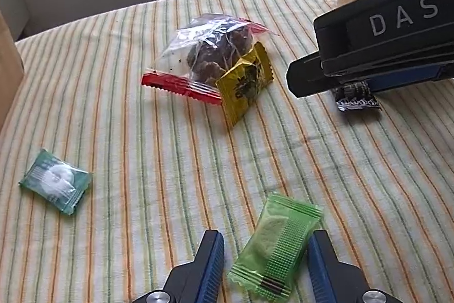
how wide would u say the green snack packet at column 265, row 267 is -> ~2.1 cm
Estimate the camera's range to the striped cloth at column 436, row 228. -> ~13.2 cm
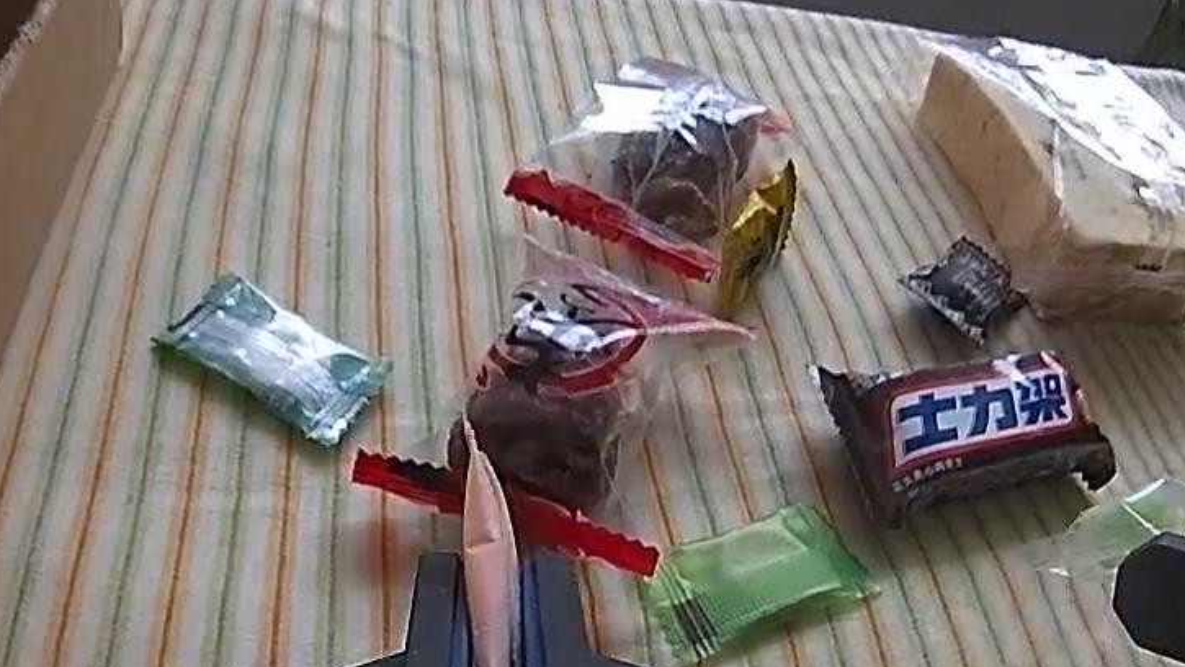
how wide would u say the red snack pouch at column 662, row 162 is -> ~4.7 cm
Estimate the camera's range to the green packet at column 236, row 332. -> ~20.5 cm
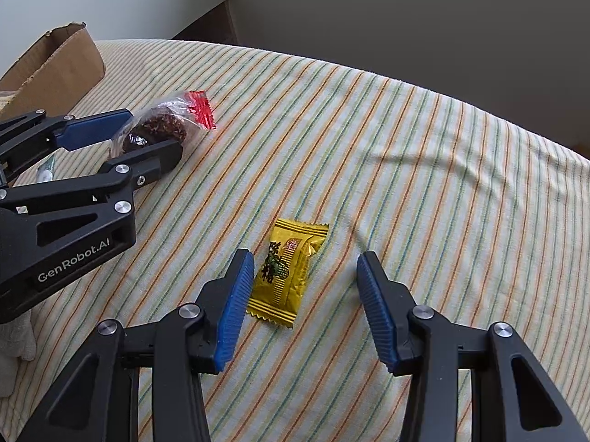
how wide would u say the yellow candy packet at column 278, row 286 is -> ~1.9 cm
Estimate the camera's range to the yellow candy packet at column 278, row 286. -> ~11.5 cm
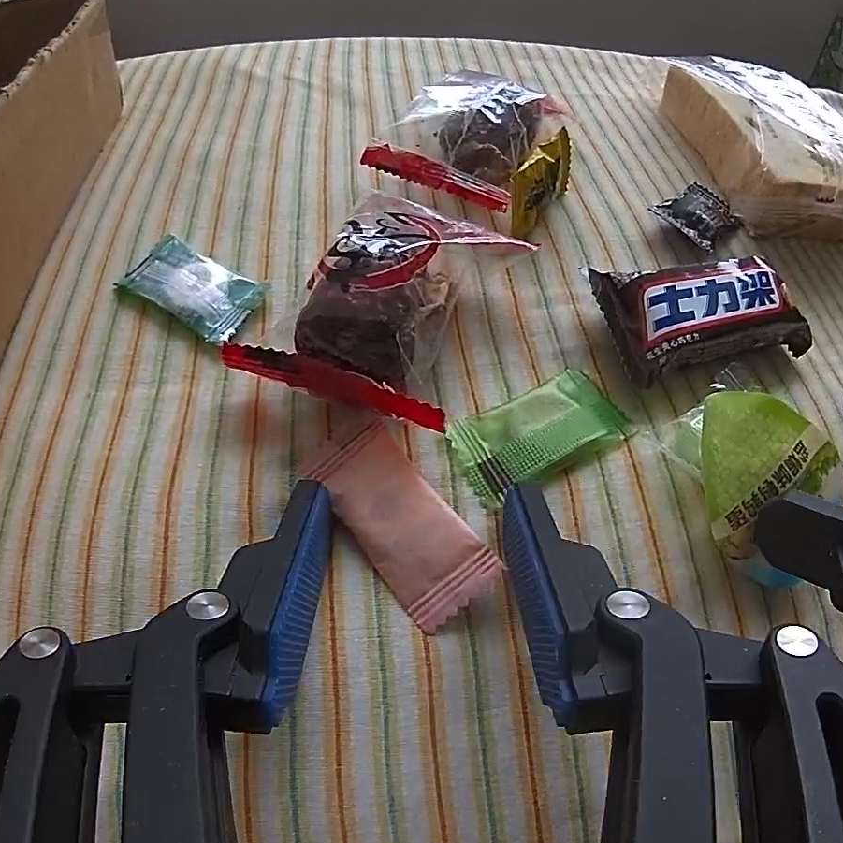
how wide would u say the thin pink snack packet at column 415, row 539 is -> ~2.0 cm
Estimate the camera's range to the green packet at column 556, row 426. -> ~13.7 cm
